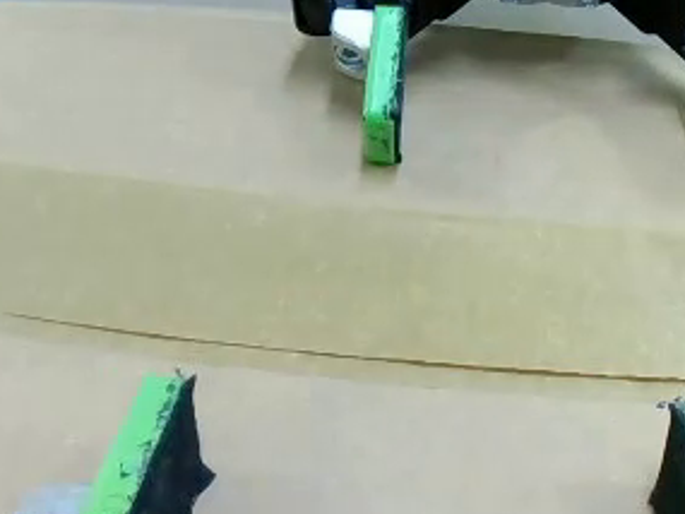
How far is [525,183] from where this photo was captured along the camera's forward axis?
219 mm

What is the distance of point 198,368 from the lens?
174mm

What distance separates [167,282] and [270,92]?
0.263 feet

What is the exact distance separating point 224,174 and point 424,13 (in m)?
0.07

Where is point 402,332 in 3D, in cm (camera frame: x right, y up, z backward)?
(1.3, -1.6, -18.2)

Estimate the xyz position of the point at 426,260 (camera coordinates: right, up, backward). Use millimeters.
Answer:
(19, -1, -198)

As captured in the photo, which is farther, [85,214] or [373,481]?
[85,214]

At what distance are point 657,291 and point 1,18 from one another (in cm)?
23.3

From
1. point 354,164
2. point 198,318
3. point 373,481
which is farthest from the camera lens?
point 354,164

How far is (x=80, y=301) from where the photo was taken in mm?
186

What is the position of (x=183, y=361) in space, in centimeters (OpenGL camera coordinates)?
(-3.2, -2.1, -17.5)

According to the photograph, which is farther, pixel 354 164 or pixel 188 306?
pixel 354 164

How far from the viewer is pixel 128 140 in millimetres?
230

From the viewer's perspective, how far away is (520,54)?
0.27m

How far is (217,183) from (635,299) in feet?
0.35

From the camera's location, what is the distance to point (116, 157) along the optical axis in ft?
0.74

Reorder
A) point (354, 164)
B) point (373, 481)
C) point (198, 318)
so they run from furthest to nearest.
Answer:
point (354, 164) → point (198, 318) → point (373, 481)

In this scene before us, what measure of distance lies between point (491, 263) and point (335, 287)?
0.120 feet

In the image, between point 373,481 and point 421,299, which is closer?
point 373,481

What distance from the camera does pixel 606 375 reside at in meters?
0.17

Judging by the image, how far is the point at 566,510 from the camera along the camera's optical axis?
14.9cm

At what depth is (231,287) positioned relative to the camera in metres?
0.19

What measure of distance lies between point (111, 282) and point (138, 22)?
12.2cm
